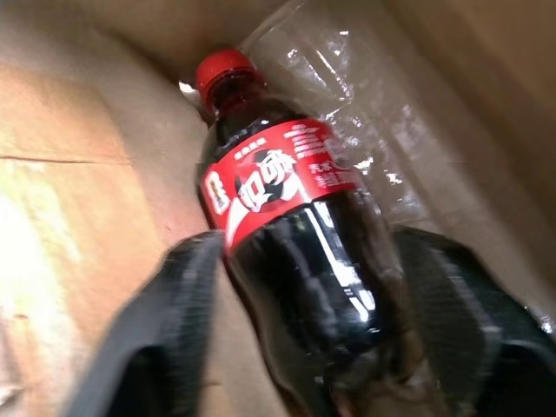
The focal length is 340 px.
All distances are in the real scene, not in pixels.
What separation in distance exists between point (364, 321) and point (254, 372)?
43 mm

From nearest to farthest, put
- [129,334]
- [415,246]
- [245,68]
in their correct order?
1. [129,334]
2. [415,246]
3. [245,68]

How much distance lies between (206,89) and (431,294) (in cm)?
12.1

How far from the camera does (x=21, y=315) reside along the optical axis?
0.07 metres

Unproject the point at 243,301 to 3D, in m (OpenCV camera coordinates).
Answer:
(-0.011, 0.033, 0.120)

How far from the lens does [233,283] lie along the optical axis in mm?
119

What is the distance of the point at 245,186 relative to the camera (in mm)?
119

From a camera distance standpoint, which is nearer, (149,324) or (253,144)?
(149,324)

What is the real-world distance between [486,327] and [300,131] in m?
0.08

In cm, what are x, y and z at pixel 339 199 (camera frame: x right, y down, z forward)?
(2.1, -0.3, 11.3)

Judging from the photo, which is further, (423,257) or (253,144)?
(253,144)

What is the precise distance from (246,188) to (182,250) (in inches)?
1.63

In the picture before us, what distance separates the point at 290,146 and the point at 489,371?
8.4 cm

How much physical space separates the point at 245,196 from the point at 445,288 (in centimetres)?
6.8

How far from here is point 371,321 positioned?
0.10 m

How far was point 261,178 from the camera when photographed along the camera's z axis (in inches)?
4.63

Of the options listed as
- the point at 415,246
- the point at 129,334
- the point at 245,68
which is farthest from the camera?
the point at 245,68

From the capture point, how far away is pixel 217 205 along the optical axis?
123mm

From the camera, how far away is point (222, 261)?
0.391 ft

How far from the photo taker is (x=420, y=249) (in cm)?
8.6

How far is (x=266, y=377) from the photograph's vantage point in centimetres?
11.6

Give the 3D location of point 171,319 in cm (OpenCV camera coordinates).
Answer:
(-2.0, 2.2, 6.6)

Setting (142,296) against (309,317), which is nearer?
(142,296)
